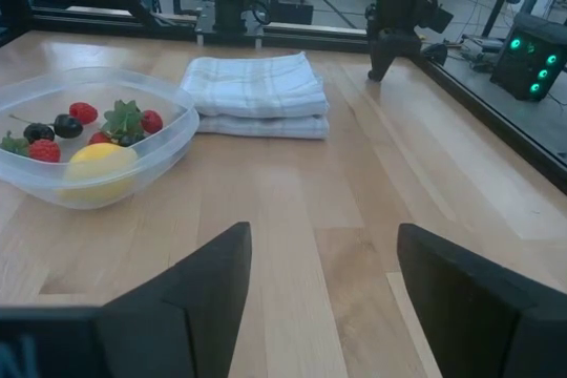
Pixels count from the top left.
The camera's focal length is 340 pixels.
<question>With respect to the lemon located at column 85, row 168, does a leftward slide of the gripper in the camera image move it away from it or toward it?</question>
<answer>toward it</answer>
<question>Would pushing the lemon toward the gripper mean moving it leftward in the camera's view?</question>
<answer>no</answer>
